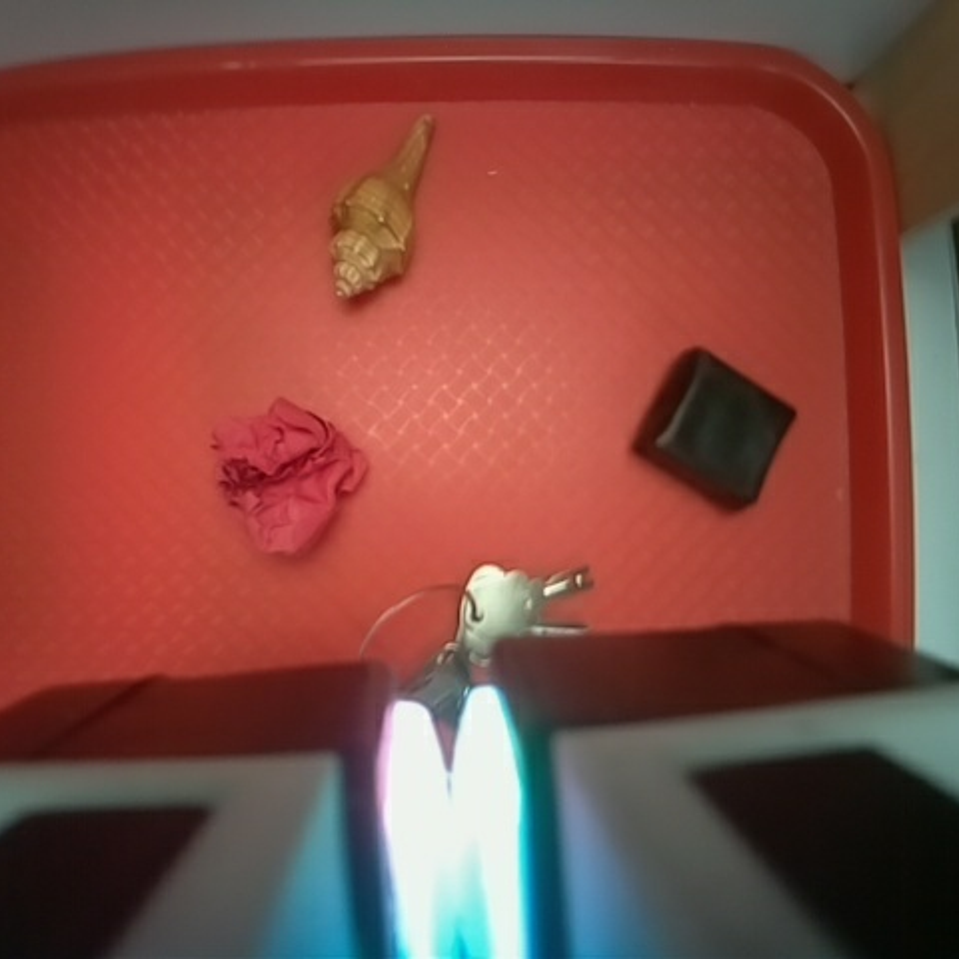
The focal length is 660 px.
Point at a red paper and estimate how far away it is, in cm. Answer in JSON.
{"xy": [284, 464], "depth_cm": 23.1}
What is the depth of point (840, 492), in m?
0.251
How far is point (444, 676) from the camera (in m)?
0.244
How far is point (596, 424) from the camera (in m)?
0.248
